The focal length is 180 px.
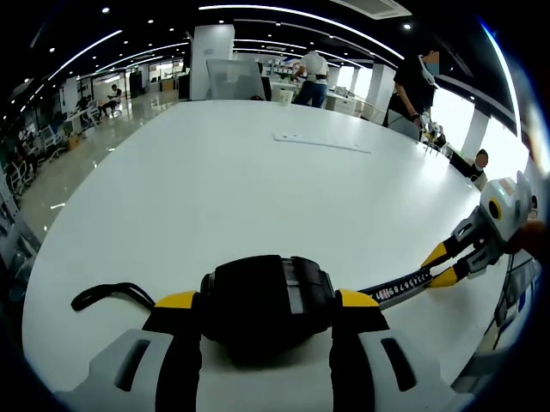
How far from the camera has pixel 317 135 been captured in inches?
21.26

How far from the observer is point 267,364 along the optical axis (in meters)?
0.112

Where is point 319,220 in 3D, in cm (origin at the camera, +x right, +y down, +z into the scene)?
(6.6, 1.5, 25.0)

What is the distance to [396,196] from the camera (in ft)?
1.092

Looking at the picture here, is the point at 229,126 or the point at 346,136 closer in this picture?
the point at 229,126

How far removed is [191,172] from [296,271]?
28.6cm

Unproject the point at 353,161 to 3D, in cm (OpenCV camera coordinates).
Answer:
(21.1, -12.4, 42.6)

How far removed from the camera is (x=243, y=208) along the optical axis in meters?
0.250

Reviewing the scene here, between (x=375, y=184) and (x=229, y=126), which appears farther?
(x=229, y=126)

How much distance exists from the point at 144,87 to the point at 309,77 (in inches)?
193.65

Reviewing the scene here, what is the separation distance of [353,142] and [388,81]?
6.210 metres

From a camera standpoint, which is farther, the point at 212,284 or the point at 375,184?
the point at 375,184

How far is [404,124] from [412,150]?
524mm

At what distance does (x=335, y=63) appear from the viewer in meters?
4.837

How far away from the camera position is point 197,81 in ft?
11.081

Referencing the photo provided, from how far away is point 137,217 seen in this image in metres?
0.212

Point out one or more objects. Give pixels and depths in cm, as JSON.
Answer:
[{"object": "black tape measure case", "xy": [268, 300], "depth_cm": 7.5}, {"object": "white power strip", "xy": [322, 142], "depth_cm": 48.9}, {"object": "blade", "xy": [403, 286], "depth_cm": 16.7}]

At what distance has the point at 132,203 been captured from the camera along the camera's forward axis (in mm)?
229
